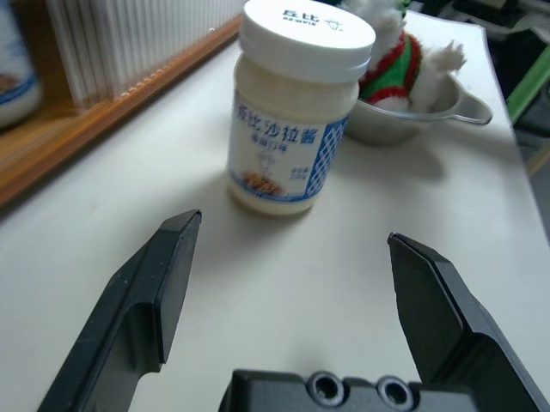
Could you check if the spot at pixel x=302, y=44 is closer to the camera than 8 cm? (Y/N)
N.
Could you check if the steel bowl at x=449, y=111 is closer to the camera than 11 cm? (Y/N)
N.
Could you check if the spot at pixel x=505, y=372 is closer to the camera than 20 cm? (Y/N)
Y.
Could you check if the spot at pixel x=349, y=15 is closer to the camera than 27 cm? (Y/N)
Y.
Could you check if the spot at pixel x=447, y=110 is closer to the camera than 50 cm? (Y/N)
Y.
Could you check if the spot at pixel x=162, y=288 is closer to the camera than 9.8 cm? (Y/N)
Y.
